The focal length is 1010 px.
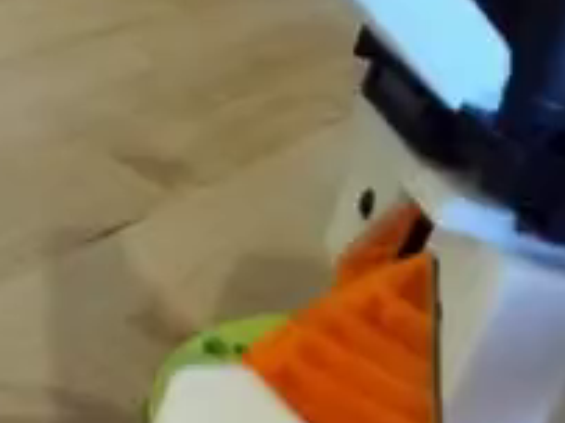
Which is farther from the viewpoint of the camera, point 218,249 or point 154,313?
point 218,249

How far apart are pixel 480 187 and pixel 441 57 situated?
3.4 cm

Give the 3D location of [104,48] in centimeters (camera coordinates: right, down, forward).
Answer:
(-9.1, -8.5, 55.4)

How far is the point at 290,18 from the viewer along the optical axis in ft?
1.988

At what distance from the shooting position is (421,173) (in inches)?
10.04

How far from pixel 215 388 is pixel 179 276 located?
0.949ft

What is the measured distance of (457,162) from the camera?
248 millimetres

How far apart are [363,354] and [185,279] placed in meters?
0.285

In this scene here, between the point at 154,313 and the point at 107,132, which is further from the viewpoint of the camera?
the point at 107,132

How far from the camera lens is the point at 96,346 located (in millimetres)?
381

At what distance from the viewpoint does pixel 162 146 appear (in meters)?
0.487

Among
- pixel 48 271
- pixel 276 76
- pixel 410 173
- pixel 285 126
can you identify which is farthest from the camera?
pixel 276 76

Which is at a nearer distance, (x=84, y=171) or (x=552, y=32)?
(x=552, y=32)

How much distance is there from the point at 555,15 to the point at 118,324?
218mm

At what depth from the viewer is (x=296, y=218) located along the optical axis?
0.454 metres

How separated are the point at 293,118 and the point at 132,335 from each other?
173 millimetres

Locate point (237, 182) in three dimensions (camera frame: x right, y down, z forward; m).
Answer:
(-0.019, -0.013, 0.470)

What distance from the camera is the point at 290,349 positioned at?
135 millimetres

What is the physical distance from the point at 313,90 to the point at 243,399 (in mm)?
429

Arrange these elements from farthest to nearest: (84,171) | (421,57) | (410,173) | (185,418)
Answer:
(84,171), (410,173), (421,57), (185,418)

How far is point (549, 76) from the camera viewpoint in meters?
0.242

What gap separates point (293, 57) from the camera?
569mm

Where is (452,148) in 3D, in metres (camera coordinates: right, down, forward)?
(0.042, -0.015, 0.248)
